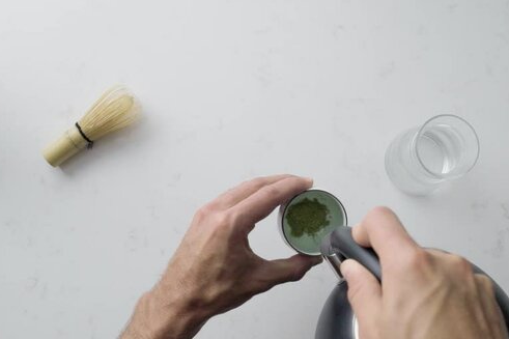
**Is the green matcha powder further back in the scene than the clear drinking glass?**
no

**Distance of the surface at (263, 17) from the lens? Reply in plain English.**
Around 652 mm.

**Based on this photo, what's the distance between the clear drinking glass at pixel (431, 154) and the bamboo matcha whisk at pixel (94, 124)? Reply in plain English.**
Straight line: 364 mm.

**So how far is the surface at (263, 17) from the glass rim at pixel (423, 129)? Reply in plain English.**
It comes to 218 mm.

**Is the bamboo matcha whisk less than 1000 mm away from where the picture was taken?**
yes

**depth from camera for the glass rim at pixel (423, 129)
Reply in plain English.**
The glass rim at pixel (423, 129) sits about 603 mm away.

